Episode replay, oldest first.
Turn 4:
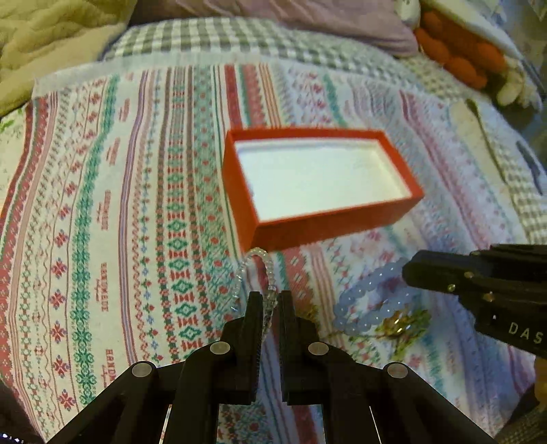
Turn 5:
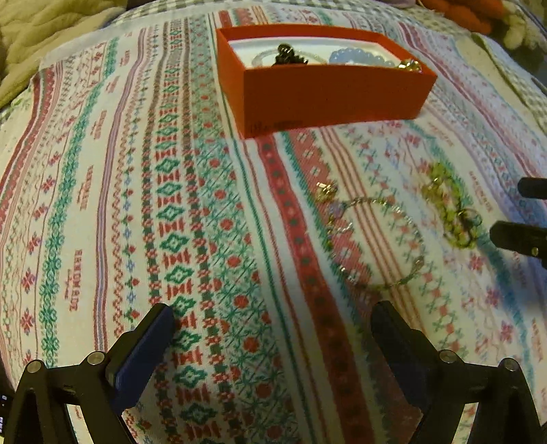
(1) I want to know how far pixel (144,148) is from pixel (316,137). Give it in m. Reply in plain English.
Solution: Around 0.14 m.
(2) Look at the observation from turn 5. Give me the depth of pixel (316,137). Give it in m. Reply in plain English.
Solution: The depth is 0.18 m.
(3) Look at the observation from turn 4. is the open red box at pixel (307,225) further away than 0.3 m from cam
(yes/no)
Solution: no
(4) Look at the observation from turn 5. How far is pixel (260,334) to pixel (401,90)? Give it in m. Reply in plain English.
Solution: The distance is about 0.23 m.
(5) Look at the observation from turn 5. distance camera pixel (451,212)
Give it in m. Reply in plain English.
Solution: Pixel (451,212) sits about 0.16 m away.
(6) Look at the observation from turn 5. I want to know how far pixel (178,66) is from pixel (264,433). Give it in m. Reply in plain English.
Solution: approx 0.33 m
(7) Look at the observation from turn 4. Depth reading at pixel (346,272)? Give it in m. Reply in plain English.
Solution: The depth is 0.25 m.
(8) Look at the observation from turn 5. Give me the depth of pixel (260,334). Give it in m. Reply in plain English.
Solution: Maybe 0.12 m.
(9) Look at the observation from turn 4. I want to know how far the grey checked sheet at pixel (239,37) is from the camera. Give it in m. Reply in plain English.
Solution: Somewhere near 0.35 m.
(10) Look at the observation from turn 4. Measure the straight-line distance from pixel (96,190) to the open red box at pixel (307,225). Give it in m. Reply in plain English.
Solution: Around 0.22 m, point to point.
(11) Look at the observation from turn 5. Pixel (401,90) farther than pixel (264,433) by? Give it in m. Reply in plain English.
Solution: By about 0.09 m.
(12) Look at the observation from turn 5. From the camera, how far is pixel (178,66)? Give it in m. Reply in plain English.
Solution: About 0.22 m from the camera.
